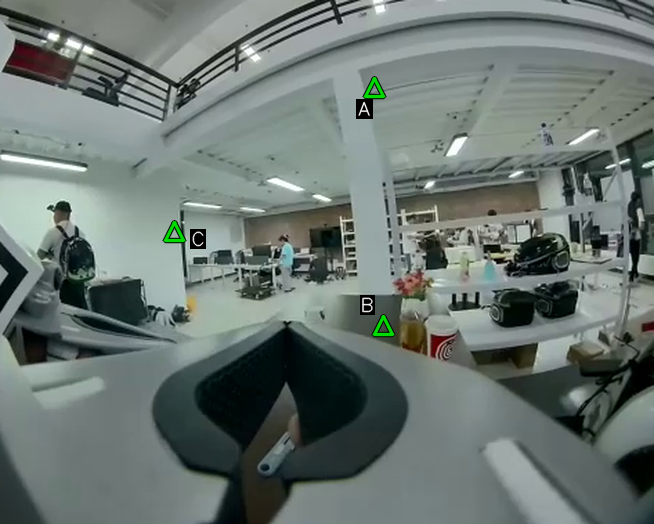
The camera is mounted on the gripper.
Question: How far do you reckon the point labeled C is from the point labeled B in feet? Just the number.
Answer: 13.2

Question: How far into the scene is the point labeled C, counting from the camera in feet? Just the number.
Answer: 10.8

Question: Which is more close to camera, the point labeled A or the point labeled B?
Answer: point labeled B

